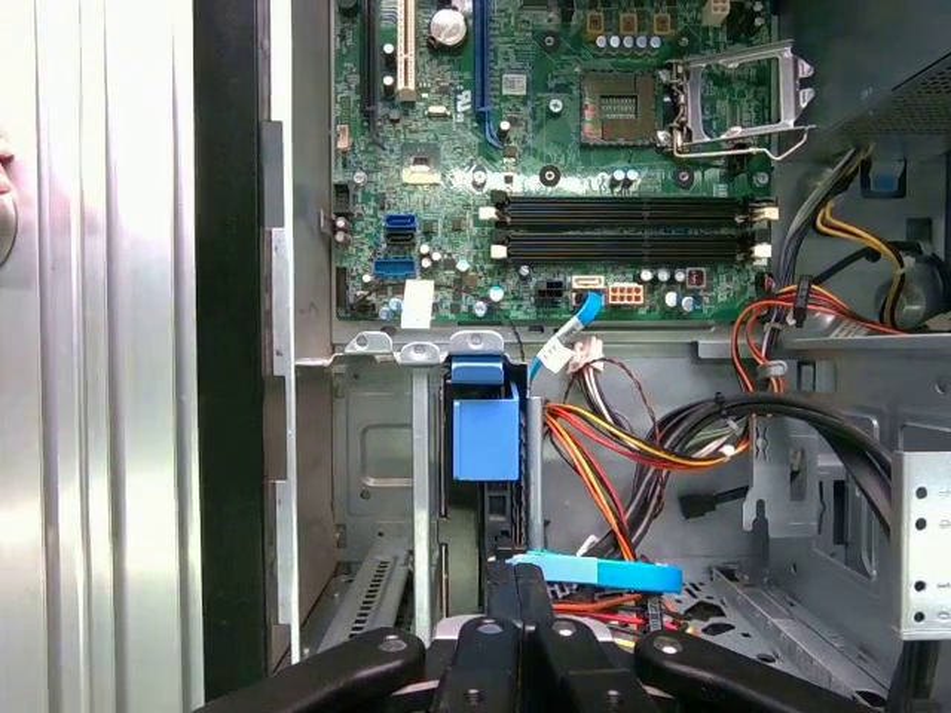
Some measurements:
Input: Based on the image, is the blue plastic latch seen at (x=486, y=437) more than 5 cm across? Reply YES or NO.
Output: NO
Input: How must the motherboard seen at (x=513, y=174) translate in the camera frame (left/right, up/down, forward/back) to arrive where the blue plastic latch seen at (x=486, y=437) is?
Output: 1.8 cm to the left, then 12.9 cm down, then 13.8 cm back
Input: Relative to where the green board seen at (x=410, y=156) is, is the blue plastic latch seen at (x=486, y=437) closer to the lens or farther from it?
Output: closer
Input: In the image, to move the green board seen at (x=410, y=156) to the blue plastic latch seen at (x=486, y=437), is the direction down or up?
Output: down
